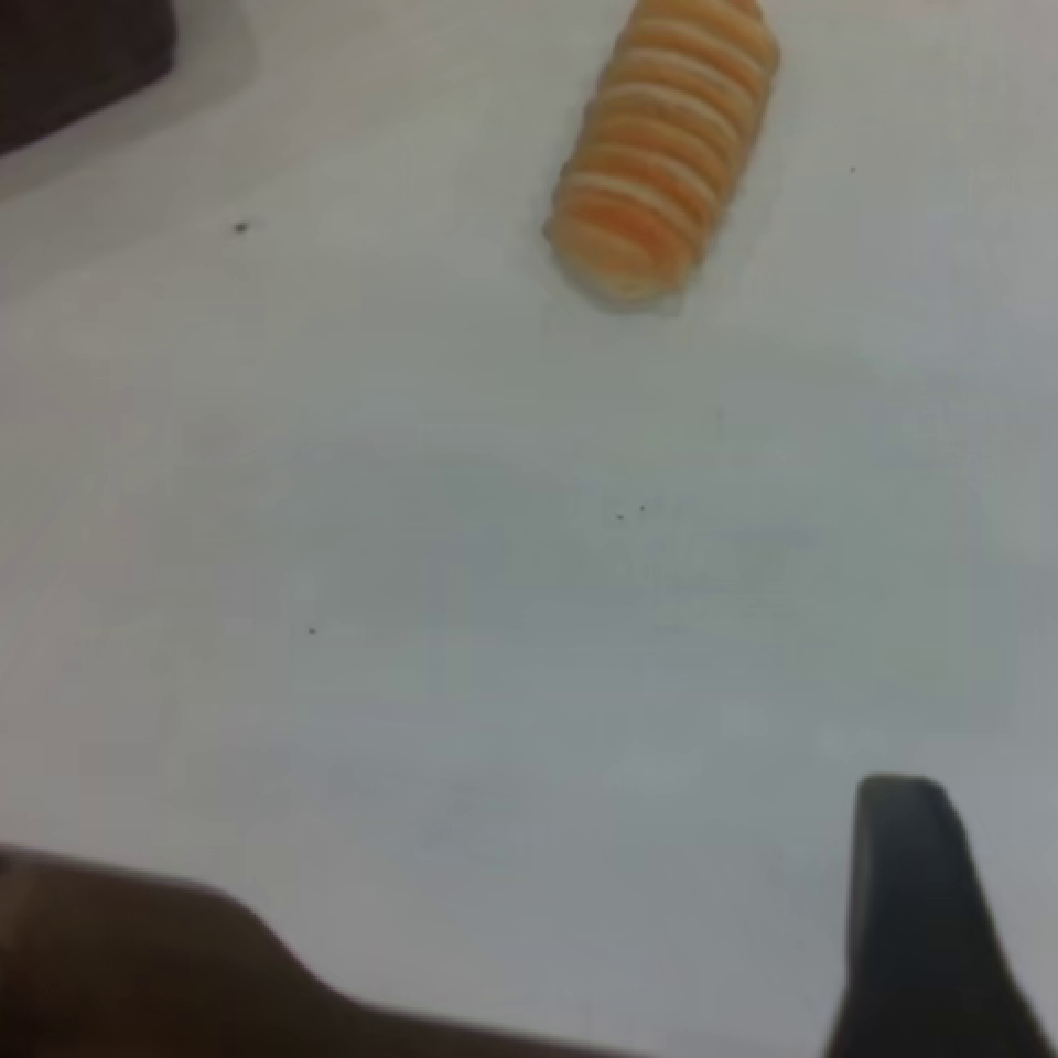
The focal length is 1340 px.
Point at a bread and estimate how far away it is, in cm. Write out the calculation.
Location: (666, 144)
Opposite edges: (587, 110), (740, 177)
Apparent span = √((740 − 587)² + (177 − 110)²) = 167 px
Actual span ≈ 6.3 cm
Distance from the camera = focal length × actual span / apparent span = 1340 × 6.3 / 167 = 50.6 cm
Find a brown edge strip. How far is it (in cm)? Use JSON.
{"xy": [93, 970], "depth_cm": 40.4}
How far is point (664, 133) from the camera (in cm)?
49.6
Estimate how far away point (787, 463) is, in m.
0.48
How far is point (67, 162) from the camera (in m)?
0.54
